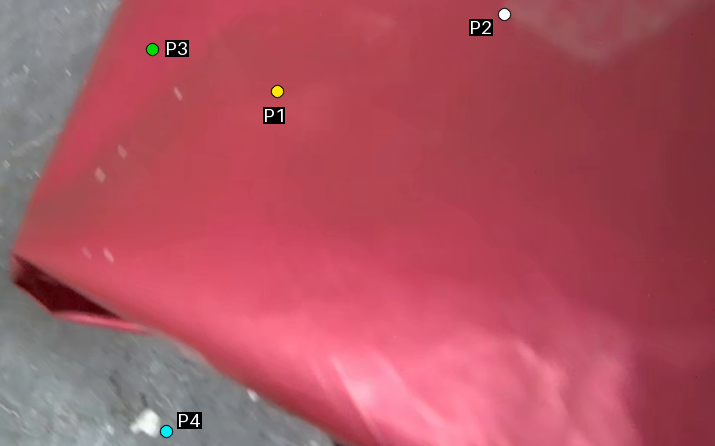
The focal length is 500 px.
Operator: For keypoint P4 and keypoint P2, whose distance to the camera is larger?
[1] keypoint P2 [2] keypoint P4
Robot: 2
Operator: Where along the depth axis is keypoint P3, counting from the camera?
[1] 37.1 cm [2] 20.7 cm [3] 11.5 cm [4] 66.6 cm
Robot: 3
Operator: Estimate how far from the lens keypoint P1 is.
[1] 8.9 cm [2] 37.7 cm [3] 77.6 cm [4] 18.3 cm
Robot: 1
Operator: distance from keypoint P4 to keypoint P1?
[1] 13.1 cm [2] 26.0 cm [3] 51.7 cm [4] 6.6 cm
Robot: 1
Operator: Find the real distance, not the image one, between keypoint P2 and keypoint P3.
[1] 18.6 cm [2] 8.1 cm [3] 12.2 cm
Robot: 2
